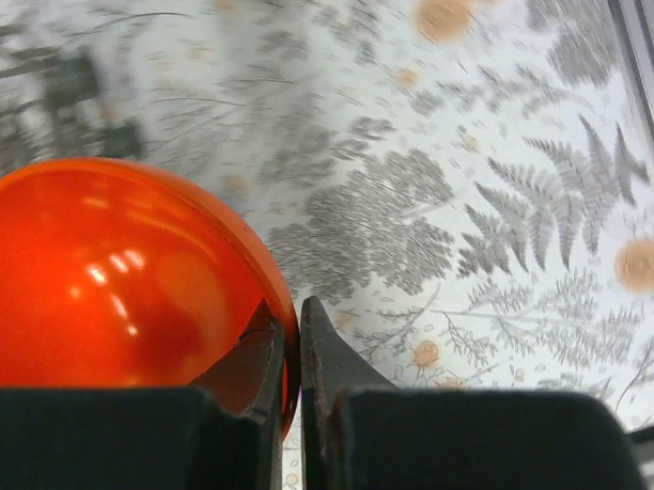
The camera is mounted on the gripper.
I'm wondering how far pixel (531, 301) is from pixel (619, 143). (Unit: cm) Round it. About 13 cm
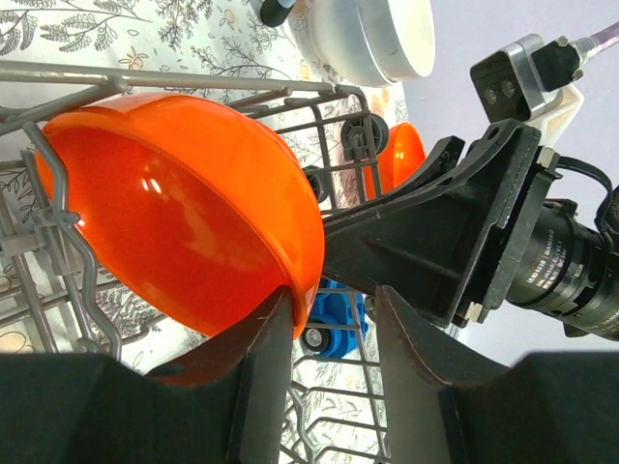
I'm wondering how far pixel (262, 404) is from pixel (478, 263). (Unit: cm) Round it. About 14 cm
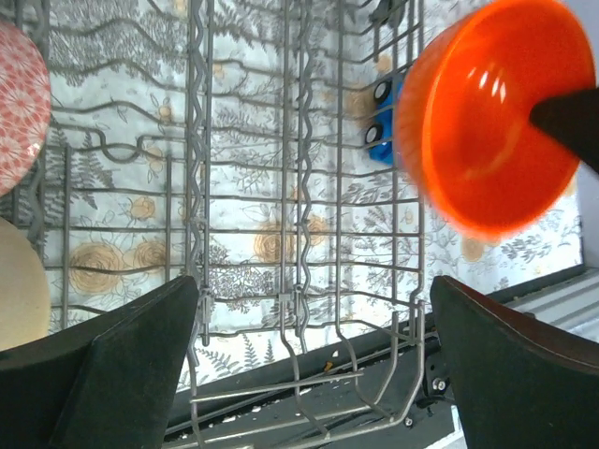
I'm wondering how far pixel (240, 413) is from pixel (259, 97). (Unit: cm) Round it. About 28 cm
